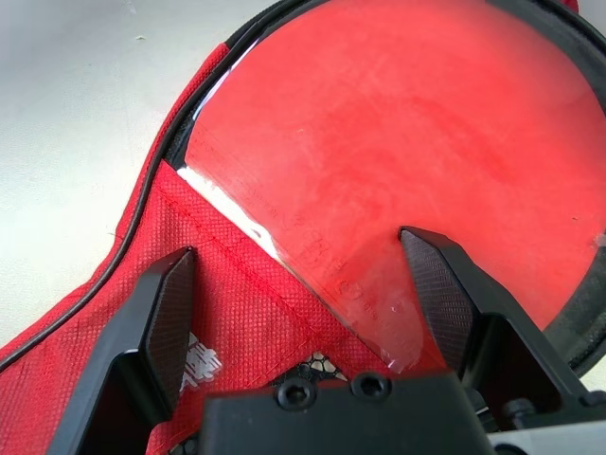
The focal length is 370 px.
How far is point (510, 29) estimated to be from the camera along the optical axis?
0.14m

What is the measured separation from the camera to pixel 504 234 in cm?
12.6

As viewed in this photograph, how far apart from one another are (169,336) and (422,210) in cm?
8.9

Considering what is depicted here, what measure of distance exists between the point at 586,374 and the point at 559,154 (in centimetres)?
7.6

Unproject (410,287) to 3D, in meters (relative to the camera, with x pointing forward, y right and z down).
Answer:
(0.124, 0.037, 0.020)

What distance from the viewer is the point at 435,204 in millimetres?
128

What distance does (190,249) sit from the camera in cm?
11.9

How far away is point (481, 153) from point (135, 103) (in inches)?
5.08

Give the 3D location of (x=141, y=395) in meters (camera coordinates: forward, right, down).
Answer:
(0.082, -0.035, 0.037)

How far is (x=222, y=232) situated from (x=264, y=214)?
1.5 cm

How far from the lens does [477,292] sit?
87 millimetres

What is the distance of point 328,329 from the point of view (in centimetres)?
11.6

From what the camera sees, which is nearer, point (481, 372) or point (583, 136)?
point (481, 372)

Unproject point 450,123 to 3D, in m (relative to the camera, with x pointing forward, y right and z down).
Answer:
(0.131, 0.054, -0.037)

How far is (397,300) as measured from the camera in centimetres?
12.3

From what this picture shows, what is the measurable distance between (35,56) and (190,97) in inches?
2.76

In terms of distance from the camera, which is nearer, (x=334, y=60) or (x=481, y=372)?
(x=481, y=372)

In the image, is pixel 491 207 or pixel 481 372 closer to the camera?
pixel 481 372

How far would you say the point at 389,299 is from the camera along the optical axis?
122mm

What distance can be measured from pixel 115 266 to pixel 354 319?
82 mm

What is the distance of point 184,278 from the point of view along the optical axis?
11.0cm
